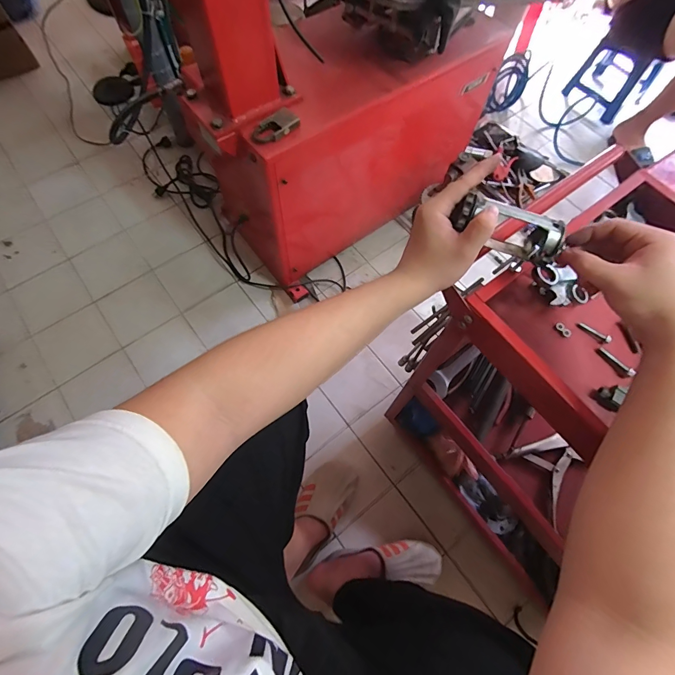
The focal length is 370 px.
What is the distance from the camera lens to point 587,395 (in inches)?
17.84

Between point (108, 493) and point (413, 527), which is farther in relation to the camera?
point (413, 527)

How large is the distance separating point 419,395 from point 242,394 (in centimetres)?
47.1

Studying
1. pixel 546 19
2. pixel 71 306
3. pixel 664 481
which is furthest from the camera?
pixel 546 19

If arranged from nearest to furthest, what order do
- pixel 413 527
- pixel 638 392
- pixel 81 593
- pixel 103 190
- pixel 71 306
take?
pixel 81 593, pixel 638 392, pixel 413 527, pixel 71 306, pixel 103 190

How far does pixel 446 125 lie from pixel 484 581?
51.81 inches

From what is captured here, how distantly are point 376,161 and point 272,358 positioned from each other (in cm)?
117.2

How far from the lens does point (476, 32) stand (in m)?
0.994

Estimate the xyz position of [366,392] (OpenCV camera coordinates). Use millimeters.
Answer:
(88, 163, 1114)

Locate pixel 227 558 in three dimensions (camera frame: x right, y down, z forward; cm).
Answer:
(-14.7, 29.5, 49.6)

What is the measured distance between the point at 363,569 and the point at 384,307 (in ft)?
2.273

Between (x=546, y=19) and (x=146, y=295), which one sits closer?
(x=146, y=295)

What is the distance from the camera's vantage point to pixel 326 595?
767mm

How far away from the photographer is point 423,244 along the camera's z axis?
393 millimetres

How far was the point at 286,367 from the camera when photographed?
344 mm

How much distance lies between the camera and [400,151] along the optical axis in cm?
127.2

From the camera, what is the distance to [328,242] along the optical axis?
147.5 centimetres

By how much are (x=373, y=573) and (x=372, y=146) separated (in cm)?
124.7

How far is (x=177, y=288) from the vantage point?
131.0 centimetres

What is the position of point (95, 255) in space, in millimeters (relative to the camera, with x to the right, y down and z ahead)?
(-845, -287, 1301)

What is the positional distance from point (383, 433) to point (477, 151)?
3.872ft

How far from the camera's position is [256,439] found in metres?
0.551
